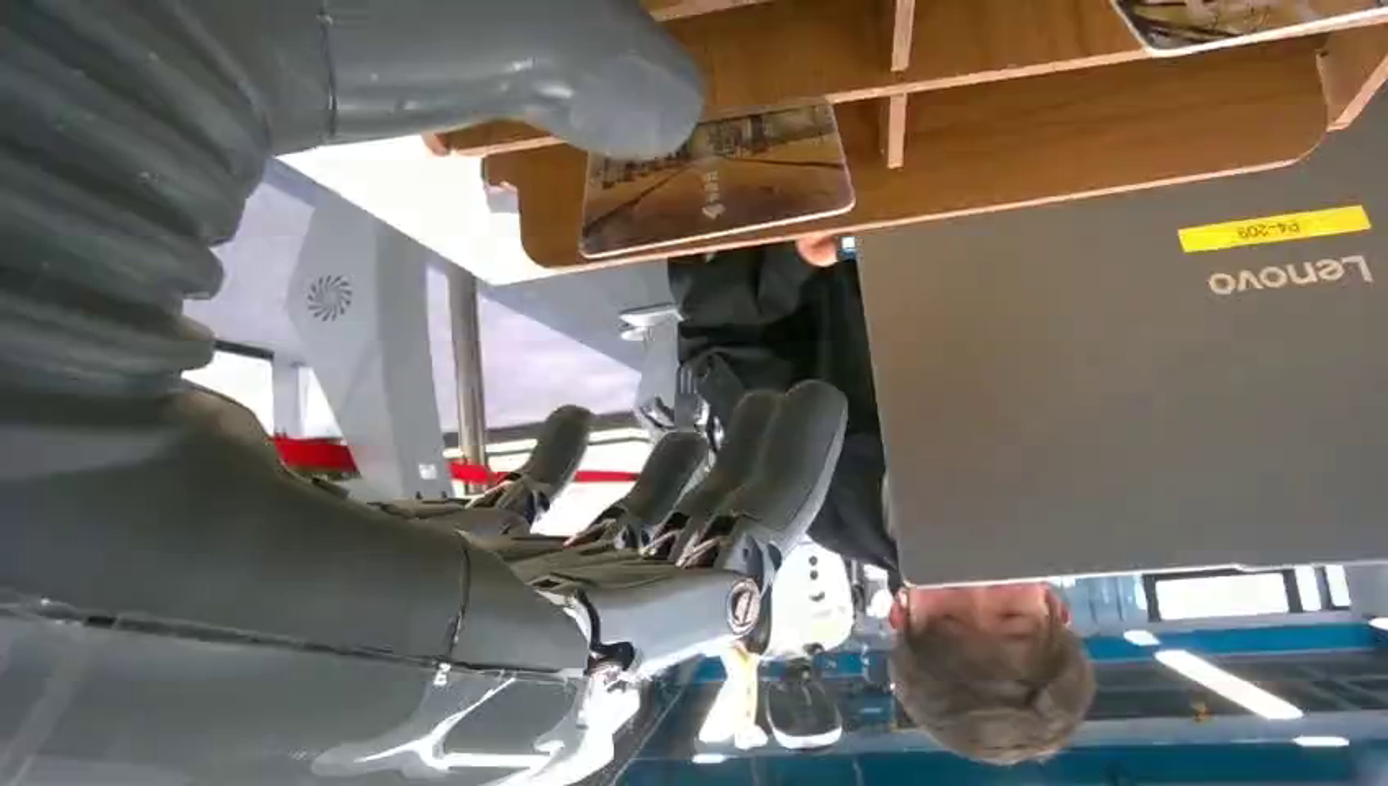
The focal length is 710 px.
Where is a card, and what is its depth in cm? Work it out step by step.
Location: (716, 179)
Opposite edges: (583, 200), (844, 152)
Apparent span = √((844 − 583)² + (200 − 152)²) = 265 px
True span ≈ 5.5 cm
Depth = focal length × true span / apparent span = 710 × 5.5 / 265 = 14.7 cm
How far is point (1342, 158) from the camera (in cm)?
31.5
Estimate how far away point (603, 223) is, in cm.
14.5
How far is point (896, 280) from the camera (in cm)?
34.1
